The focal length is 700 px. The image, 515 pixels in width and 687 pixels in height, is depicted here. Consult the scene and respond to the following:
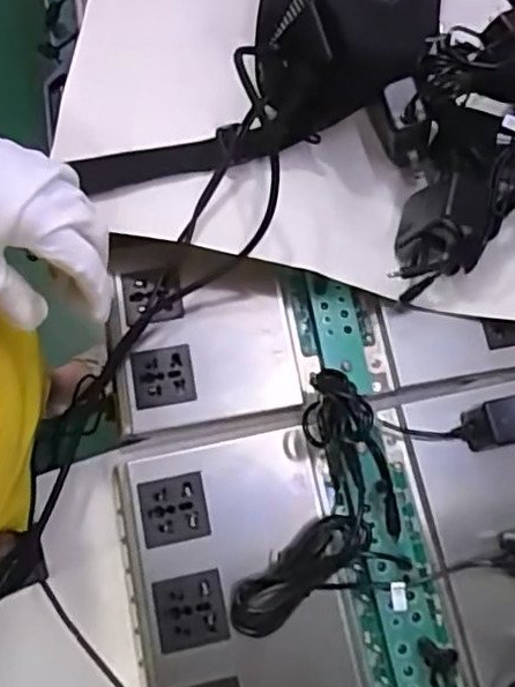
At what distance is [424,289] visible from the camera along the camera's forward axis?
19.15 inches

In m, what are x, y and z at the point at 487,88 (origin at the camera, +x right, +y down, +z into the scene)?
(0.147, -0.165, 0.433)

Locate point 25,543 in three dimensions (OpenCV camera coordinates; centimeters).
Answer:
(-15.6, 13.0, 48.5)

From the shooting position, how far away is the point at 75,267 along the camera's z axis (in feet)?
1.200

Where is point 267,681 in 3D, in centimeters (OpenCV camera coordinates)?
(0.5, 19.8, 44.8)

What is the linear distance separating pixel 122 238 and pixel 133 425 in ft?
0.425

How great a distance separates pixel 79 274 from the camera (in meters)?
0.368

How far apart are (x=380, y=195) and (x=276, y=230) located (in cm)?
9.6

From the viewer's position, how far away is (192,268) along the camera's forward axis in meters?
0.479

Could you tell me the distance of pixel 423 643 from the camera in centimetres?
45.2

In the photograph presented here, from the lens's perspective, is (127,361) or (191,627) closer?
(191,627)

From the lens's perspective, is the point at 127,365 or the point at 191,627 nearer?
the point at 191,627

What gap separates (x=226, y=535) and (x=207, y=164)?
0.808ft

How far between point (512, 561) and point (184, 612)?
0.667 ft

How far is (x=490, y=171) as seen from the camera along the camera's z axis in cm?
46.2

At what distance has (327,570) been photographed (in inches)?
17.22

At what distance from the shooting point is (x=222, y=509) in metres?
0.468

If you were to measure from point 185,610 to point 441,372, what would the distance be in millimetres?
231

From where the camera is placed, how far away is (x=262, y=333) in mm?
499

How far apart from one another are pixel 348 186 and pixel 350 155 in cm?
2.7
